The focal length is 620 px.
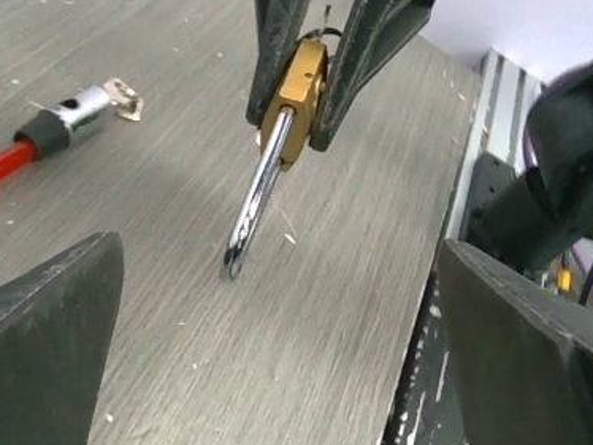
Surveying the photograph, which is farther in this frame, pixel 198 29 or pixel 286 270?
pixel 198 29

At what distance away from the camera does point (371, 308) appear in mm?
395

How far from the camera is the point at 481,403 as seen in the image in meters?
0.113

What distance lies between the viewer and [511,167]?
1.808 ft

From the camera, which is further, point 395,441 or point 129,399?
point 395,441

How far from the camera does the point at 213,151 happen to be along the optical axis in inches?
16.21

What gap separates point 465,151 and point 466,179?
0.128 feet

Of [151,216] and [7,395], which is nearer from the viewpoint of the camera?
[7,395]

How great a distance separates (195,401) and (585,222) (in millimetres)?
263

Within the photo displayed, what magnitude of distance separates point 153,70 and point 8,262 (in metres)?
0.183

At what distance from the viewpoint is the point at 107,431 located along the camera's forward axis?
0.282m

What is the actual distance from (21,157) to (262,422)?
18.6cm

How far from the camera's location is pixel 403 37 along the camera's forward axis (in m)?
0.209

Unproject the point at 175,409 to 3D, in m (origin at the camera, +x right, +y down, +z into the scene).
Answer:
(-0.058, 0.089, 0.301)

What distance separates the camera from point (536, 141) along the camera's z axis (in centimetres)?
41.5

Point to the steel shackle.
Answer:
(256,192)

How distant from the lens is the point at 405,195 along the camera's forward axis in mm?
477

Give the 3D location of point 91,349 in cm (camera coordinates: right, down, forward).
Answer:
(-3.9, 2.4, 12.0)
